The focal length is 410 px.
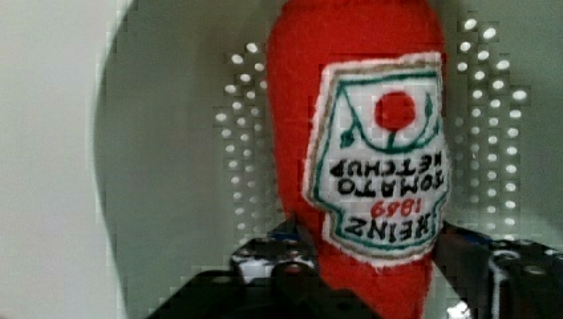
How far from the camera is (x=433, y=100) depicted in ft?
0.44

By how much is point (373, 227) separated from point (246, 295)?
0.184 ft

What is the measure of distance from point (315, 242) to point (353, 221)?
0.02 metres

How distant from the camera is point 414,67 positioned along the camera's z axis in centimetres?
13.0

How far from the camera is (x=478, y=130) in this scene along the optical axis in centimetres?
17.2

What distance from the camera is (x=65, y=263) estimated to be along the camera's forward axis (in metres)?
0.18

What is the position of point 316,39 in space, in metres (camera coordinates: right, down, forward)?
(0.010, -0.037, 0.131)

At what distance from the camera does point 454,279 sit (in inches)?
5.67

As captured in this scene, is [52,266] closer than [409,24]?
No

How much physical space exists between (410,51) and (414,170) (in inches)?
1.56

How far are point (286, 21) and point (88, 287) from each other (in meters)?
0.15

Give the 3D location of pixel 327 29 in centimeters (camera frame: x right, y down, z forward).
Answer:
(1.3, -4.0, 13.0)

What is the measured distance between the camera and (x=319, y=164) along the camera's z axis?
5.50 inches

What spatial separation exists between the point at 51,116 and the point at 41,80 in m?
0.01

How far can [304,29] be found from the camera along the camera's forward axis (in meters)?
0.13

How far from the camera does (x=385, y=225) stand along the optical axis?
5.61 inches

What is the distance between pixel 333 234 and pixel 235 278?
49 mm

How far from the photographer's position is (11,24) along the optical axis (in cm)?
15.5

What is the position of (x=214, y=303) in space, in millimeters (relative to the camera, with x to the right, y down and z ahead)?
(-16, 34, 93)

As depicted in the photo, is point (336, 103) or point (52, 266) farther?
point (52, 266)
